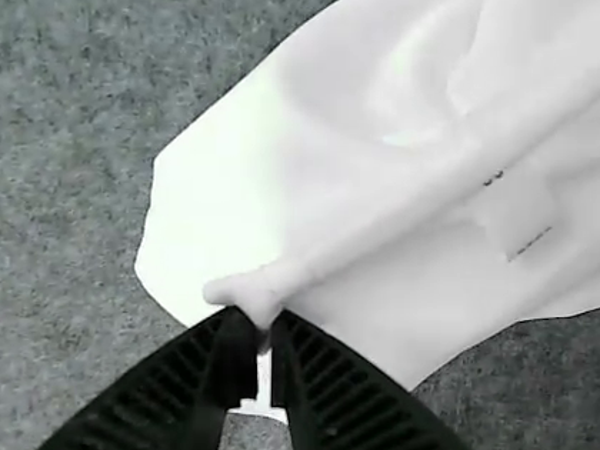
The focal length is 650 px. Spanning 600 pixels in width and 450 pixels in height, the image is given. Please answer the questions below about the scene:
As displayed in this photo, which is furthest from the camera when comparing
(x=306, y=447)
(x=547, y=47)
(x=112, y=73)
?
(x=112, y=73)

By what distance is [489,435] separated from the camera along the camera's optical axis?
0.620 ft

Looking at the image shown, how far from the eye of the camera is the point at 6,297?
7.00 inches

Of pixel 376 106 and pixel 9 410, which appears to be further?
pixel 9 410

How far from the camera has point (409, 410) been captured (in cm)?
9.8

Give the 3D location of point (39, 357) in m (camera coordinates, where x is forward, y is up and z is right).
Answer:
(0.182, -0.037, -0.073)

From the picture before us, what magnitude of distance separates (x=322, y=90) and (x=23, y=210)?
0.282 ft

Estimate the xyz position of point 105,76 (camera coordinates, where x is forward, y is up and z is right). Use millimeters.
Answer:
(165, 38, -50)

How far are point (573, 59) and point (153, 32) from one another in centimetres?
9.9

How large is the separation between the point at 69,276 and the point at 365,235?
84 millimetres

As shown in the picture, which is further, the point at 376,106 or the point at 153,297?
the point at 153,297

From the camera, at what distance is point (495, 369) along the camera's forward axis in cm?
18.4

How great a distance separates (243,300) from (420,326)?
4.7 centimetres

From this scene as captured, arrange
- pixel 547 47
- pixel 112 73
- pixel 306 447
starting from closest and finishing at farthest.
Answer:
1. pixel 306 447
2. pixel 547 47
3. pixel 112 73

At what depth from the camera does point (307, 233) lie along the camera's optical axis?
14.9 centimetres

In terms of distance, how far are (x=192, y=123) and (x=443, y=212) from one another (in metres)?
0.068

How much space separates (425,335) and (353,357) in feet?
0.174

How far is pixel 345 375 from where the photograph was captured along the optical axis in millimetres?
109

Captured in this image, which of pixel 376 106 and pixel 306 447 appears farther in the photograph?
pixel 376 106

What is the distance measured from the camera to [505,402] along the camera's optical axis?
187 millimetres

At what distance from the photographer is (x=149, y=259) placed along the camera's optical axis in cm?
17.2

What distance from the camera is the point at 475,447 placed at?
0.191 m

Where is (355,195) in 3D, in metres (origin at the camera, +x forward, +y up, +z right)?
(0.148, 0.007, 0.013)
